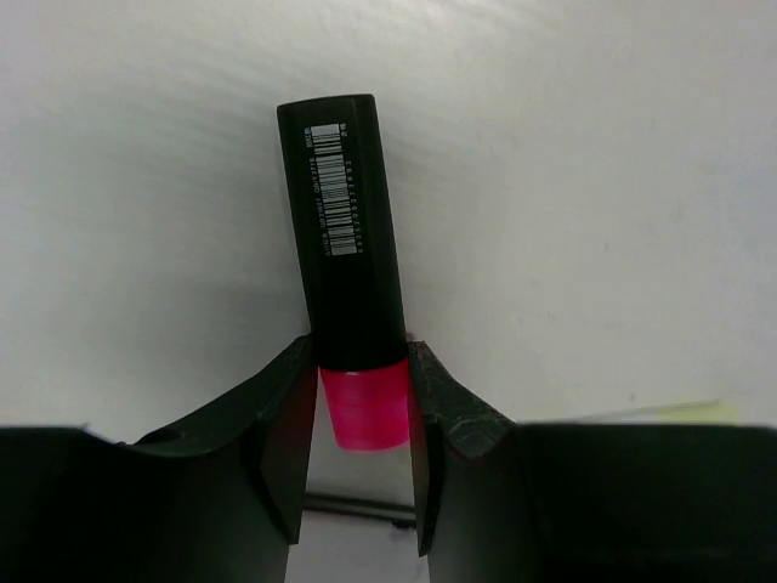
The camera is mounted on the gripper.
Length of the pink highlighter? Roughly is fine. ~10 cm
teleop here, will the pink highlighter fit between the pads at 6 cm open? yep
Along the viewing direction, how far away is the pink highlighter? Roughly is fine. ~11 cm
